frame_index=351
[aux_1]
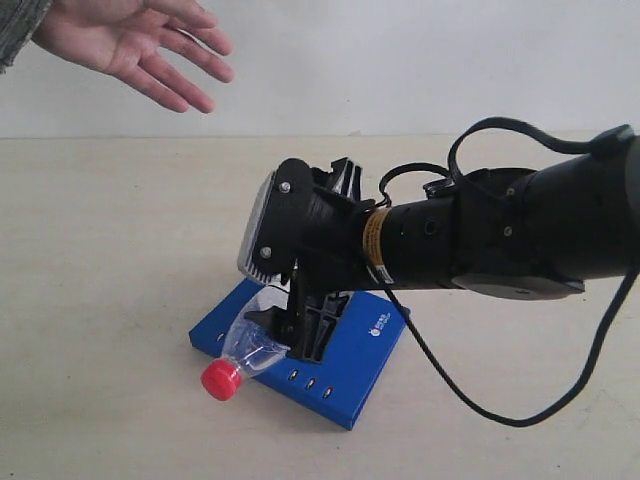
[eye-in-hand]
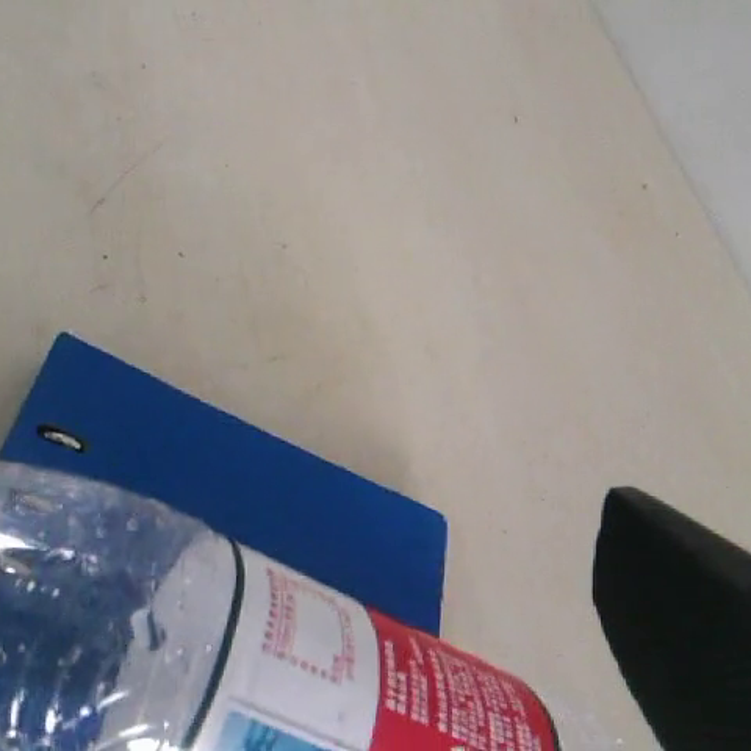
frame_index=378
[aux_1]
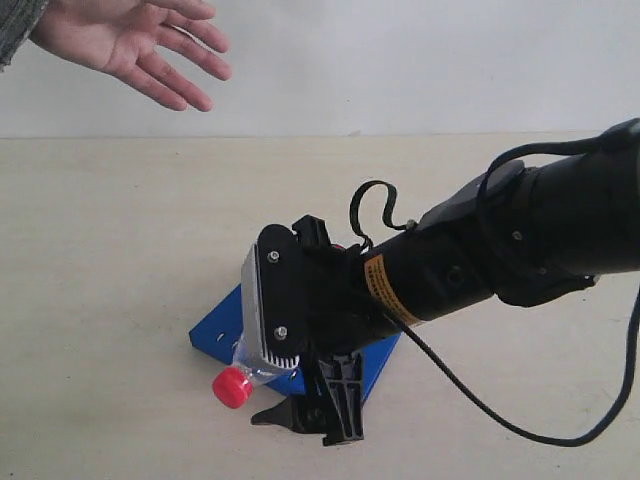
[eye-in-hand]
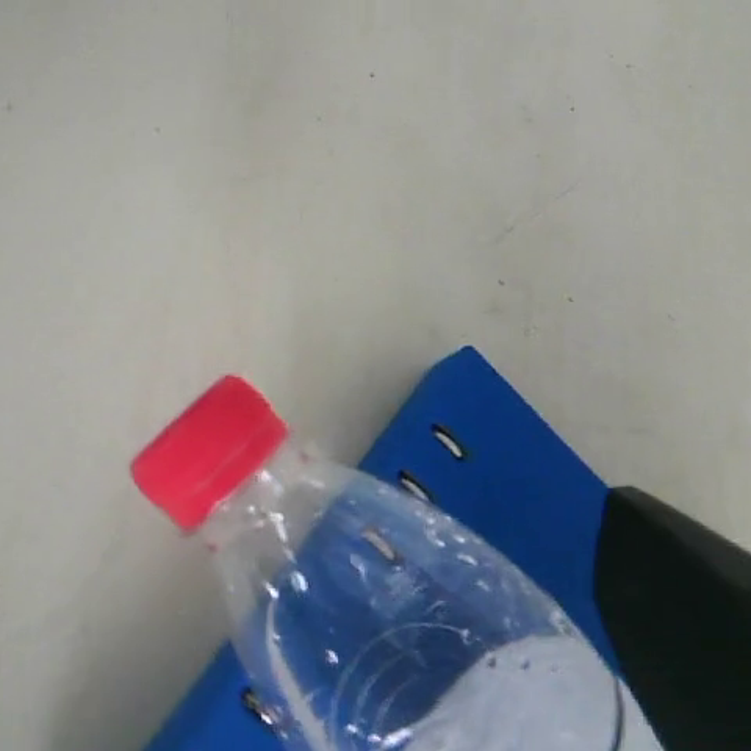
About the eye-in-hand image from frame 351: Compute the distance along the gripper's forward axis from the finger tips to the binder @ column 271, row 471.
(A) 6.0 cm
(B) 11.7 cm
(B)
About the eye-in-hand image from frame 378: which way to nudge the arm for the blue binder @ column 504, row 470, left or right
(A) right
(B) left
(A)
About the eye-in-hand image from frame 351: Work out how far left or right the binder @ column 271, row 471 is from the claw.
left 0.7 cm
